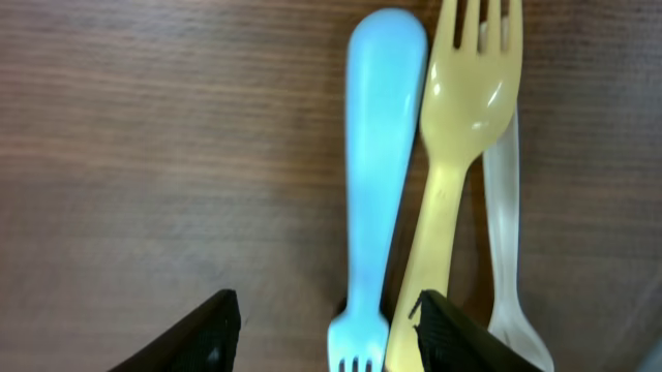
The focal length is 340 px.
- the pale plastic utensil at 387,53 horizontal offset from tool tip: right: 16 millimeters
